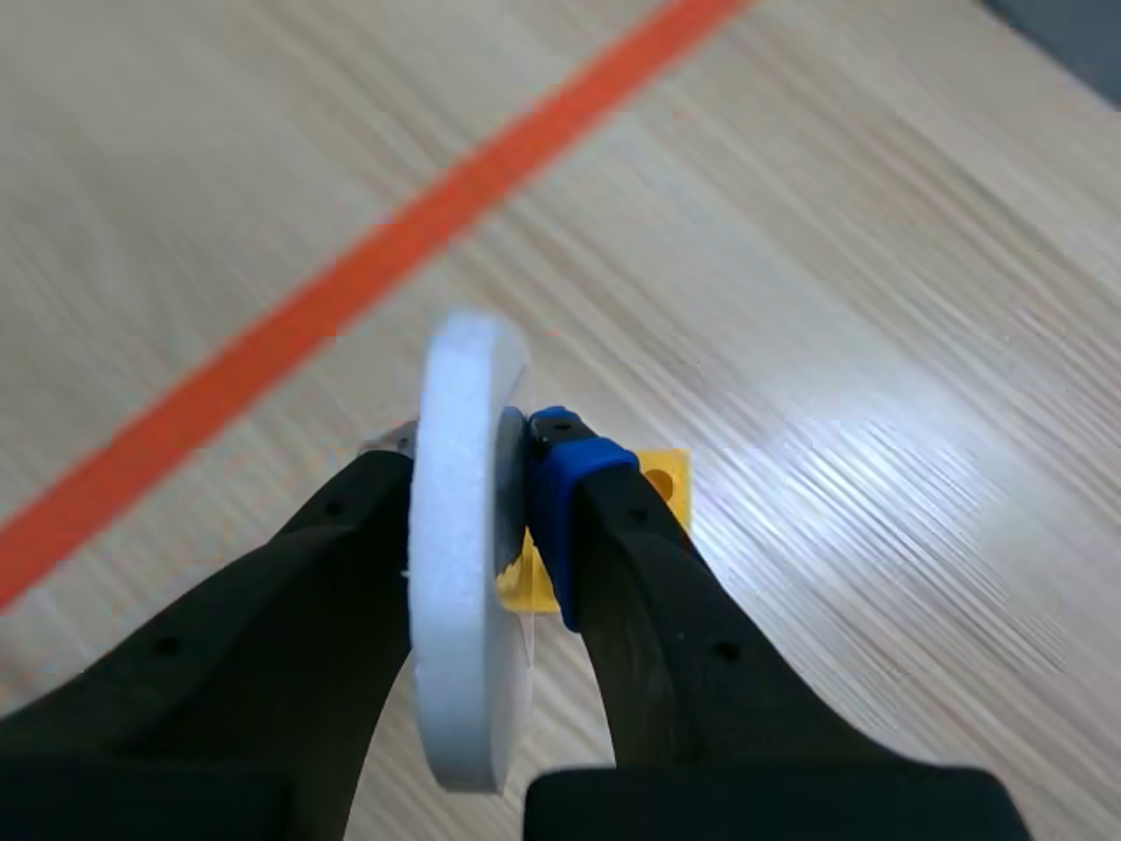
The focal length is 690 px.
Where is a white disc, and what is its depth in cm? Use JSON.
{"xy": [473, 649], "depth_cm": 7.8}
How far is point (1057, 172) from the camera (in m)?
0.268
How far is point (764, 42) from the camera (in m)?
0.270
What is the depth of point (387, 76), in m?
0.244
